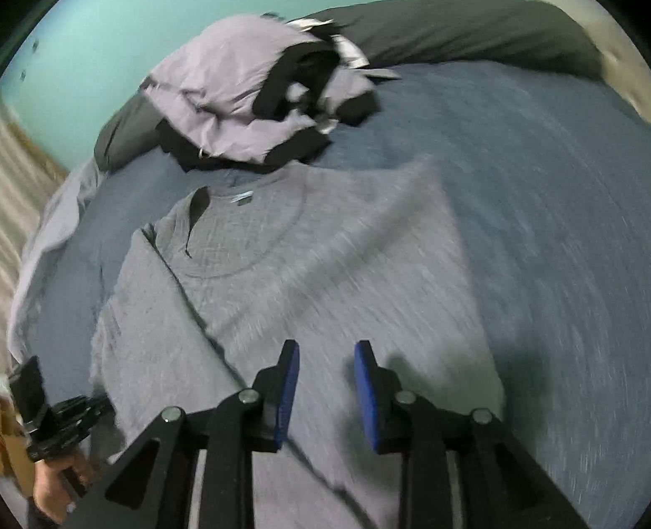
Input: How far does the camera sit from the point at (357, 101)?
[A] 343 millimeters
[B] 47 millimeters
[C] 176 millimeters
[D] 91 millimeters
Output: [A]
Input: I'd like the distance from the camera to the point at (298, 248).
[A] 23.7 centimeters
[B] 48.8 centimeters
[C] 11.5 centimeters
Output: [A]
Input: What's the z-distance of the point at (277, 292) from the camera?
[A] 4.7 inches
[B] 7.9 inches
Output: [B]
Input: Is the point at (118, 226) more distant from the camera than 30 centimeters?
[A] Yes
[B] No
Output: [A]
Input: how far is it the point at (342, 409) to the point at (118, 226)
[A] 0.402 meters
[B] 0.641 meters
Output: [B]
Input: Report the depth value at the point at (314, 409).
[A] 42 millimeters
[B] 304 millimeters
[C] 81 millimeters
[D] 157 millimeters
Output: [D]
